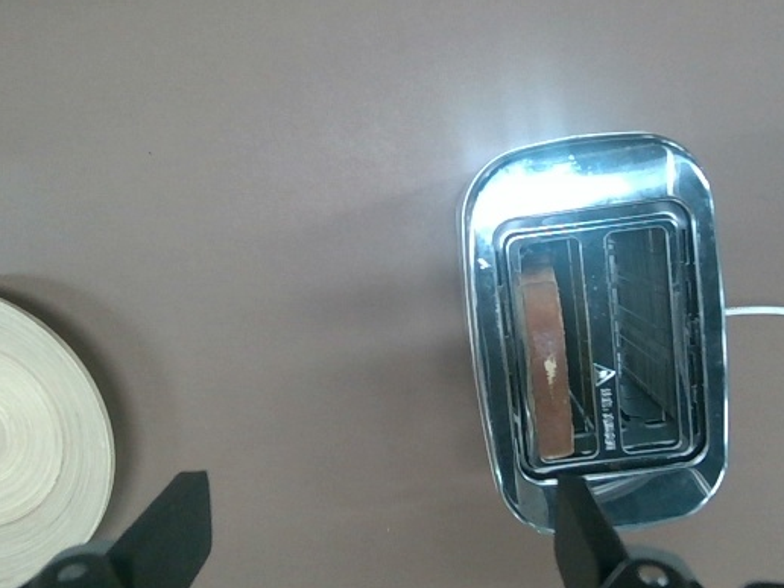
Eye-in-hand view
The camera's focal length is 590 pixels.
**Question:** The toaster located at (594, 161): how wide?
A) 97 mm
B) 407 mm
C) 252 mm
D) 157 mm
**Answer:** D)

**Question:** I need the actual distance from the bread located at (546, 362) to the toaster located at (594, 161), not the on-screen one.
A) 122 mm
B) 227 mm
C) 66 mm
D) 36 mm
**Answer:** A)

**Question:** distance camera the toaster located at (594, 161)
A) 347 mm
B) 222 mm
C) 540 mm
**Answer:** A)

